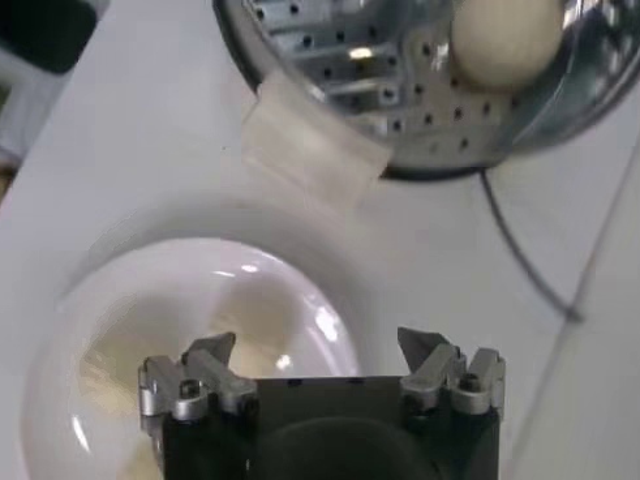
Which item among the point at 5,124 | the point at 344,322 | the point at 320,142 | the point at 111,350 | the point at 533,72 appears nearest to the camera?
the point at 320,142

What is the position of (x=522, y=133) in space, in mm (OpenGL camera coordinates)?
(137, 72, -296)

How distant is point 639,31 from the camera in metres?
0.274

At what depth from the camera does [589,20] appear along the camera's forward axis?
315 mm

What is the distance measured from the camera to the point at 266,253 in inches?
16.40

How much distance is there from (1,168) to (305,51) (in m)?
0.938

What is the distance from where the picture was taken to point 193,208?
42.8cm

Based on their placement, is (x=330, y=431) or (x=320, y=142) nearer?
(x=330, y=431)

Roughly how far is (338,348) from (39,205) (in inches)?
12.62

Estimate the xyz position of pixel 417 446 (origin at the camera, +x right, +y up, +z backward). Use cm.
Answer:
(3.0, -6.4, -13.2)

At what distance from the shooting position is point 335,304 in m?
0.456

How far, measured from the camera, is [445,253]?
48.4 cm

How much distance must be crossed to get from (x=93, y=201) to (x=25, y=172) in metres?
0.066

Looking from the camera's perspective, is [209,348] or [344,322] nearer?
[209,348]

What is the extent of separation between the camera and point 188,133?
0.429 meters

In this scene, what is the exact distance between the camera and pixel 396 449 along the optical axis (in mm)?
128

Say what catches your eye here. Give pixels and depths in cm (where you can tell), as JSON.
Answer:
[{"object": "plate", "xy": [107, 326], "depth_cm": 39.6}, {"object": "black cable", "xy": [524, 262]}, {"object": "steamer", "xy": [409, 119], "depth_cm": 31.5}]

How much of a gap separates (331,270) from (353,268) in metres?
0.025
